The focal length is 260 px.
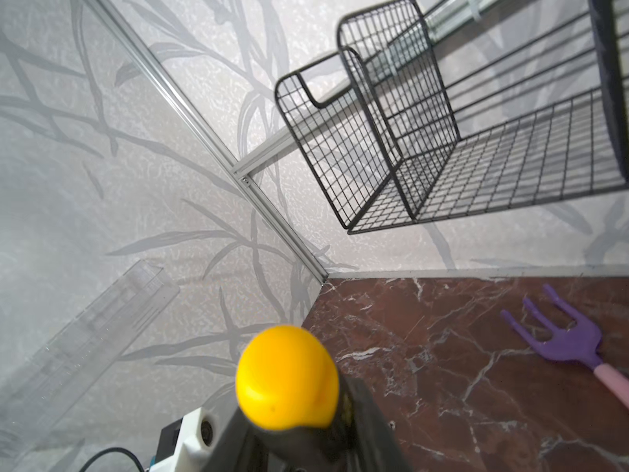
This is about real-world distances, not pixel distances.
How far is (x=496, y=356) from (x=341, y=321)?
0.316 m

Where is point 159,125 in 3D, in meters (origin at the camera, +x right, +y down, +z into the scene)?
(-0.361, -0.239, 0.604)

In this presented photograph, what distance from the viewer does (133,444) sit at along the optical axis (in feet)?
1.689

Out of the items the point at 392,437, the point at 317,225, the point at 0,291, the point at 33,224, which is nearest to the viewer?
the point at 392,437

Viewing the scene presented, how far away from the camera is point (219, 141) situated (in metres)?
0.664

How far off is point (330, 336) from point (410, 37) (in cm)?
54.3

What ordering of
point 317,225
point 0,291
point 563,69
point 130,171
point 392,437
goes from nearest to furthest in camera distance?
point 392,437 → point 563,69 → point 0,291 → point 130,171 → point 317,225

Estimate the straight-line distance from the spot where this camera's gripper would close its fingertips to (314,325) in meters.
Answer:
0.618

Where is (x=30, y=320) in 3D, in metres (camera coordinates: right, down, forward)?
(-0.495, 0.138, 0.439)

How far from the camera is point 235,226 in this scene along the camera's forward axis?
2.301 feet

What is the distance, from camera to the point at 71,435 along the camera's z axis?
45.8 centimetres

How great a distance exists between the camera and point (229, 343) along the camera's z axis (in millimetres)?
660

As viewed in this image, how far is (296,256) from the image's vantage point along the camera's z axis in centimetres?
81.7

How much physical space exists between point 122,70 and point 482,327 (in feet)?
2.782

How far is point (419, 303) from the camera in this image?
0.540m

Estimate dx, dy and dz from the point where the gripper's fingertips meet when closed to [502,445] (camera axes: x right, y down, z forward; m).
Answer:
(0.228, 0.184, 0.230)

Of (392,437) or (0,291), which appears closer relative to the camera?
(392,437)

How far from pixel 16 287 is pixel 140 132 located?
13.89 inches

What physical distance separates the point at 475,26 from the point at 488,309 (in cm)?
37.8

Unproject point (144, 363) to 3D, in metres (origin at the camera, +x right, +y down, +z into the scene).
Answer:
(-0.358, 0.250, 0.542)

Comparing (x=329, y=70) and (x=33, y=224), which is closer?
(x=329, y=70)

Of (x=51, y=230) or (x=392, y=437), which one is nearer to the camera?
(x=392, y=437)

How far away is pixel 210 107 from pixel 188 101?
66 mm

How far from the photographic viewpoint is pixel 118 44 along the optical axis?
564 mm

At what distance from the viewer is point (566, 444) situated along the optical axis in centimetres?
29.7

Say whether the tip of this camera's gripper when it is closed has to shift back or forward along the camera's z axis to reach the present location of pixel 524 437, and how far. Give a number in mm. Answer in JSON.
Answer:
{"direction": "forward", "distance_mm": 224}

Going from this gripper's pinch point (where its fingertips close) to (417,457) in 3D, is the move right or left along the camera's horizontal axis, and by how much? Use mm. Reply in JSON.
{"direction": "right", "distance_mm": 143}
